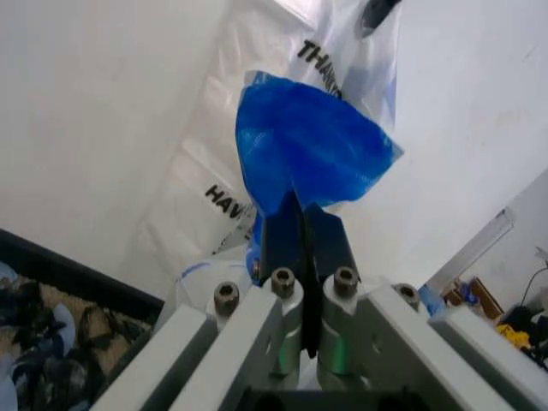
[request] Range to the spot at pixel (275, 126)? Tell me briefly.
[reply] I'd say 12.7 centimetres.
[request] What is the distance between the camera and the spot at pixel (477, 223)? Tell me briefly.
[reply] It's roughly 62.2 centimetres from the lens.
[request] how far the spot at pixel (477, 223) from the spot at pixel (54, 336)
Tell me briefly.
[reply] Close to 81.6 centimetres.
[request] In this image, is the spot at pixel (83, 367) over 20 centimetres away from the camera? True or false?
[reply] True.
